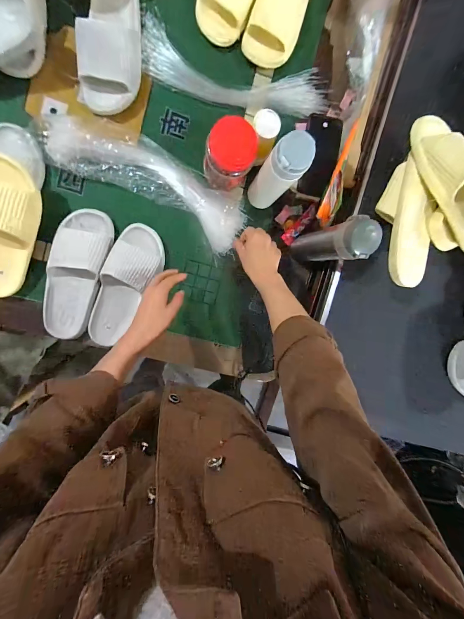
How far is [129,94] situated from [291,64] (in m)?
0.379

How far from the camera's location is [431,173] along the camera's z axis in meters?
0.502

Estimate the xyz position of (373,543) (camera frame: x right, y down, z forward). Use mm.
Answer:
(108, 179, 214)

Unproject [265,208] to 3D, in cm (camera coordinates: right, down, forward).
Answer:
(7.7, -22.9, 63.8)

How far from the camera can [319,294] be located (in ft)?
2.086

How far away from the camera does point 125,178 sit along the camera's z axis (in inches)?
23.36

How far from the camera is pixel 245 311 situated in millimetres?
667

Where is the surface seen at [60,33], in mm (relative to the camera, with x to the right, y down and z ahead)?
(-342, -550, 557)

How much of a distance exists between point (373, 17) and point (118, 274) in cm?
80.7

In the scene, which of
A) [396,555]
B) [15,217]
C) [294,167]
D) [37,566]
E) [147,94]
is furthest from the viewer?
[147,94]

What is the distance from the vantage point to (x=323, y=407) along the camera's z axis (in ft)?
0.968

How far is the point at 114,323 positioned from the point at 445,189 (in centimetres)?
69.1

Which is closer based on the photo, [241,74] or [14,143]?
[14,143]

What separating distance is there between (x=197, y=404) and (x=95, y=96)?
0.622m

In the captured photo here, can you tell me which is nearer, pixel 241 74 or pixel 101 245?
pixel 101 245

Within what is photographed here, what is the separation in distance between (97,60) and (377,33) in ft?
2.050

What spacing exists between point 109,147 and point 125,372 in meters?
0.449

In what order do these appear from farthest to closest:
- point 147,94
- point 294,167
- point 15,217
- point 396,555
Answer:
point 147,94 > point 15,217 > point 294,167 > point 396,555

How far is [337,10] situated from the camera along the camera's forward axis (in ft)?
2.155

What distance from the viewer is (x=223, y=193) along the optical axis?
24.54 inches

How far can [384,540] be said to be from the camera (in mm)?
213

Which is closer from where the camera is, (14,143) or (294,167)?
(294,167)

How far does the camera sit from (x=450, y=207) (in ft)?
1.662
